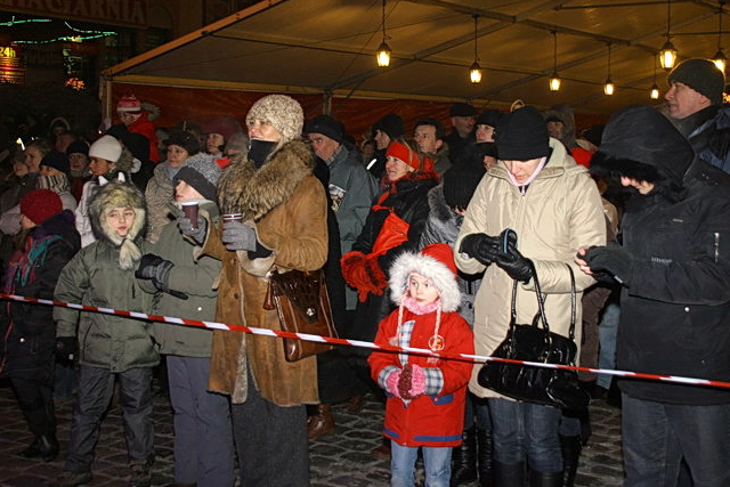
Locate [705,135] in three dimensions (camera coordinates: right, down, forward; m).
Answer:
(1.86, -0.59, 4.78)

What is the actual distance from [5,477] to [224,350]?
227 cm

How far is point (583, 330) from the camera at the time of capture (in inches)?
220

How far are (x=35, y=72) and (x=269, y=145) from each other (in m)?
22.8

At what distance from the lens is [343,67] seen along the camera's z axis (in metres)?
15.8

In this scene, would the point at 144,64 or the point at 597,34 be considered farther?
the point at 597,34

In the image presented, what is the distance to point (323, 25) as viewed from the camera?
44.1 feet

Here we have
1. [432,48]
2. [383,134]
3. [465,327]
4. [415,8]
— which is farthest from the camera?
[432,48]

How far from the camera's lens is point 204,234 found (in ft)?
16.5

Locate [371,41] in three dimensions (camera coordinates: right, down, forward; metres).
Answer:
(0.11, -3.38, 14.72)

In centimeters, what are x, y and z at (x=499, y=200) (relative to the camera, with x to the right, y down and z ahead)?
(69, -22, 454)

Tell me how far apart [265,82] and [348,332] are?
9.68 m

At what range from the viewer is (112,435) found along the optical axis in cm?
699

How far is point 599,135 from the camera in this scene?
7.89 m

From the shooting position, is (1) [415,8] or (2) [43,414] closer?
(2) [43,414]

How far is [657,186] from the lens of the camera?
12.7 feet

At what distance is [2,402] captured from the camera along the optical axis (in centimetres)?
796

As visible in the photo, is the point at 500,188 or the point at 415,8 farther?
the point at 415,8

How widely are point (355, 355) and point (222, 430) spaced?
1.10 m

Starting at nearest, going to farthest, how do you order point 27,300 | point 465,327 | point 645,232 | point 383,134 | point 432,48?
point 645,232, point 465,327, point 27,300, point 383,134, point 432,48

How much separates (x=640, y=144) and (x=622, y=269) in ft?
1.82

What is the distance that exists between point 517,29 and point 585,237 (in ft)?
39.5

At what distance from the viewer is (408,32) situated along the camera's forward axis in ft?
47.8
